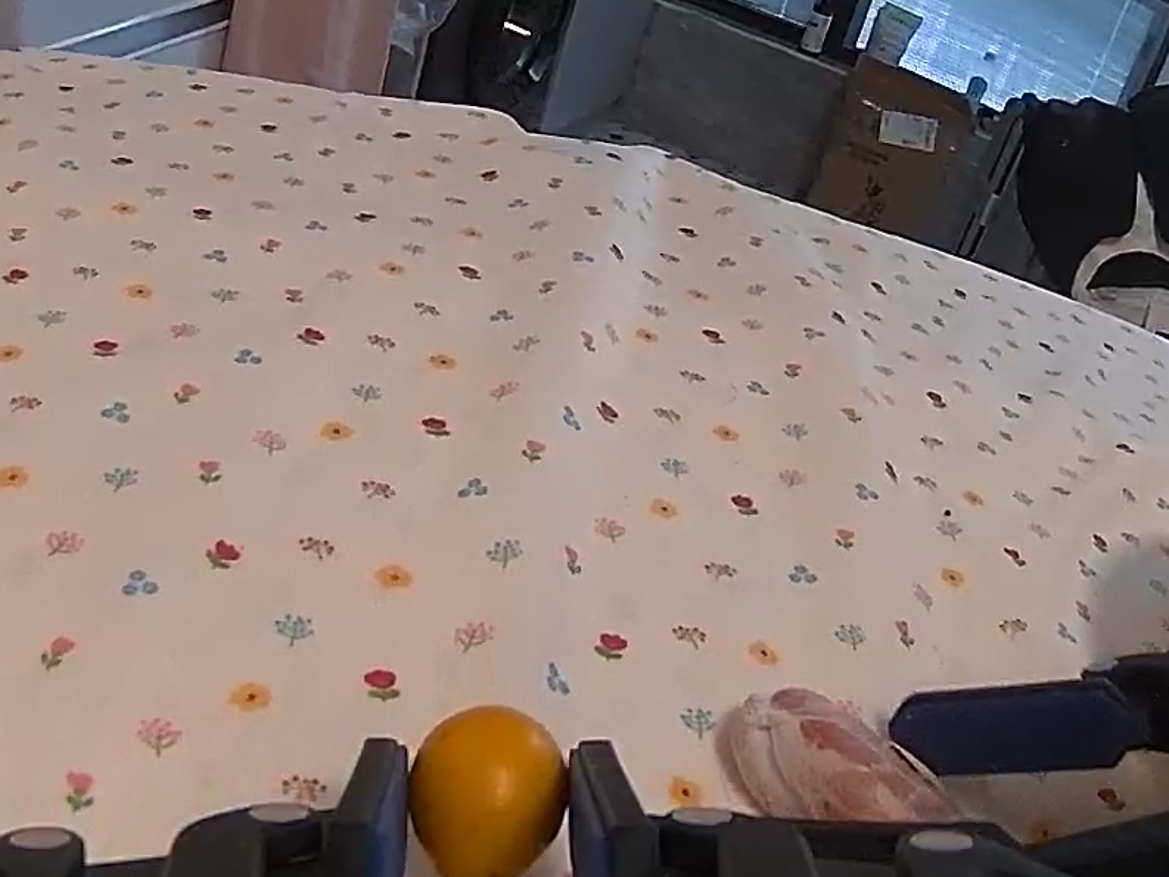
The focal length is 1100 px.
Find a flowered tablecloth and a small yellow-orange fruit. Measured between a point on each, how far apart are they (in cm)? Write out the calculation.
Flowered tablecloth: at (242, 407), depth ≈ 26.2 cm
Small yellow-orange fruit: at (487, 799), depth ≈ 14.6 cm
Offset across the image ≈ 8.8 cm
Depth offset = 26.2 - 14.6 = 11.6 cm
Distance = √(offset across the image² + depth offset²) = √(8.8² + 11.6²) = 14.6 cm
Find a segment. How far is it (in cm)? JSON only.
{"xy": [817, 774], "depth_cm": 18.9}
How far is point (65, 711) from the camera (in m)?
0.185
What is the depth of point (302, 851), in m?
0.108
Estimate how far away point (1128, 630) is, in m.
0.287
